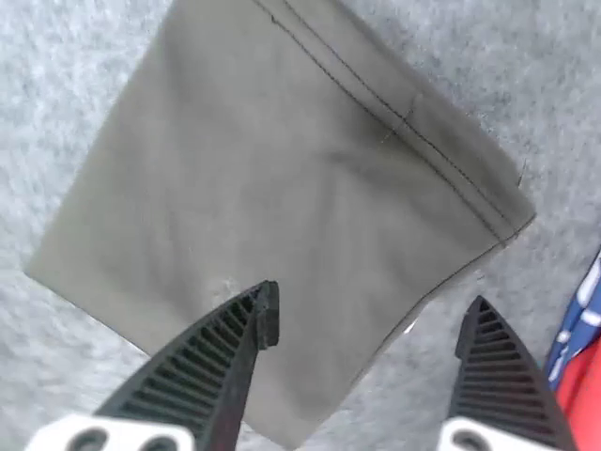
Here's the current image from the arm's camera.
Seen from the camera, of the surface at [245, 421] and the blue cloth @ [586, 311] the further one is the surface at [245, 421].
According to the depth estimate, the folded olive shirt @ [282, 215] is 8.0 inches from the camera.
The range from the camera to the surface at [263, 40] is 7.2 inches.
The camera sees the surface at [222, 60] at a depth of 7.3 inches.
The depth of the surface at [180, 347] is 3.8 inches.
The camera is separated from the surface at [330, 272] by 8.3 inches.
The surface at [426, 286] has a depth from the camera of 8.3 inches.
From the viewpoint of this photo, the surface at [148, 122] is 7.6 inches away.
